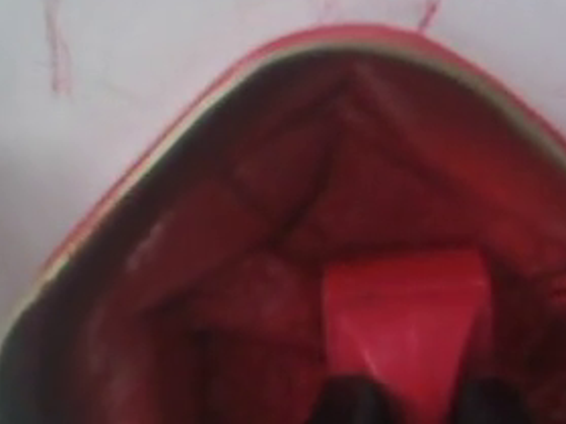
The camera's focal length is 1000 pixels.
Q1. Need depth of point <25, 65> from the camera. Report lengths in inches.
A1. 5.3

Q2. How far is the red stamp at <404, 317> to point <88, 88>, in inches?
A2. 2.1

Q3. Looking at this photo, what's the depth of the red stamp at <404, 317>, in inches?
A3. 4.4

